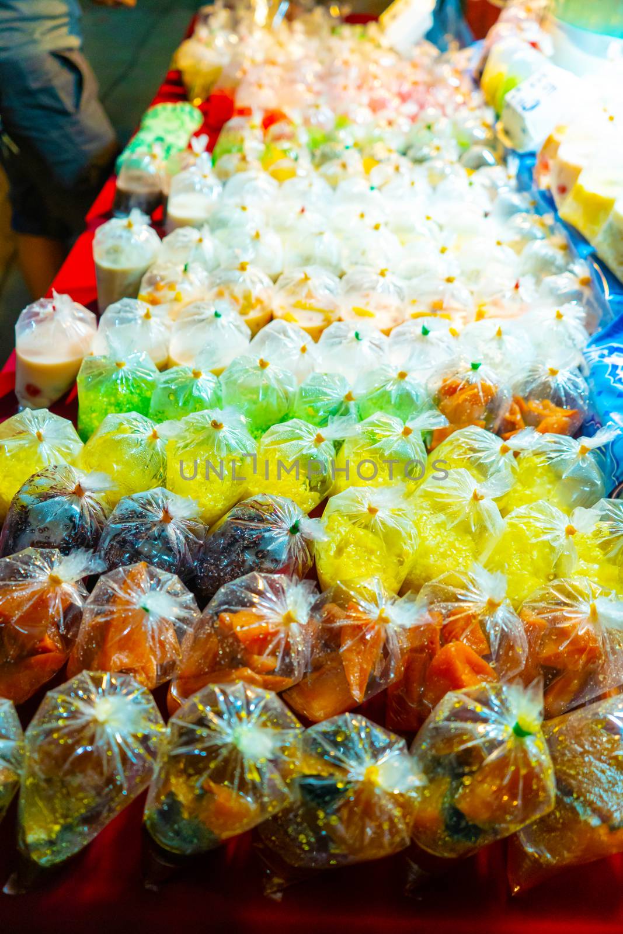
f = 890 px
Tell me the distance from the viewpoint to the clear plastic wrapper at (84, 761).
0.592 meters
